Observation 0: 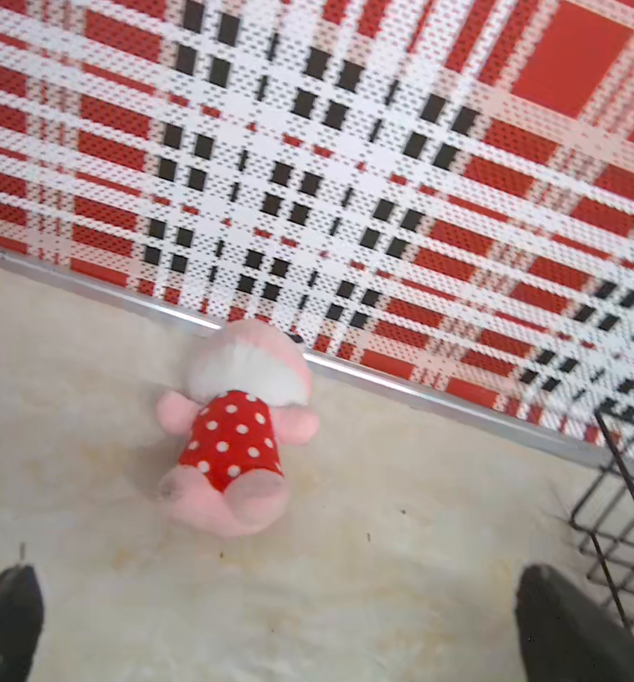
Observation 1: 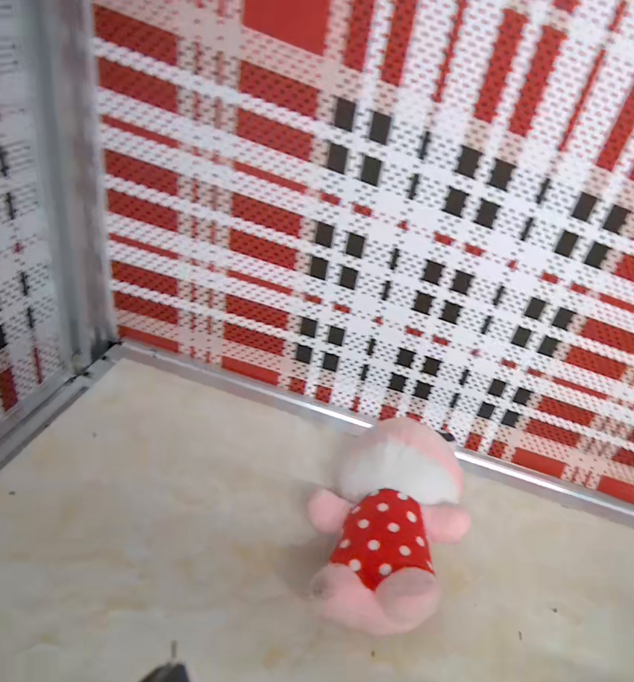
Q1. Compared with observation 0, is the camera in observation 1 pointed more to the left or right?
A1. left

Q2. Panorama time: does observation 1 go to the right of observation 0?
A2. no

